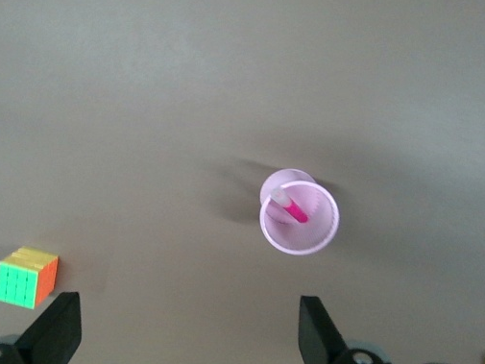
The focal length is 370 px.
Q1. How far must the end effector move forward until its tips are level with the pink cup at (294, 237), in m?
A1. 0.317m.

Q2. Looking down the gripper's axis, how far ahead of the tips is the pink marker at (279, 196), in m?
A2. 0.258m.

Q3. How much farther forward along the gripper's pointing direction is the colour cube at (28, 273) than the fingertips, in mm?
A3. 349mm.

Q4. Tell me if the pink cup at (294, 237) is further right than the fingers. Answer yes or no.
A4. Yes.

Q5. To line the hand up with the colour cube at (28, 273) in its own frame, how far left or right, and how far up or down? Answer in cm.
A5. 25.1cm to the left / 10.5cm down.

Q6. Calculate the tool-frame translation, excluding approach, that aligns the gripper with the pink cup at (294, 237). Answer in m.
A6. 0.116m to the right / 0.045m down.

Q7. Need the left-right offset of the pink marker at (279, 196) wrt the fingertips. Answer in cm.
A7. 8.5cm to the right.

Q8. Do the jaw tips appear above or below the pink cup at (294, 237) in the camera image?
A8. Below.

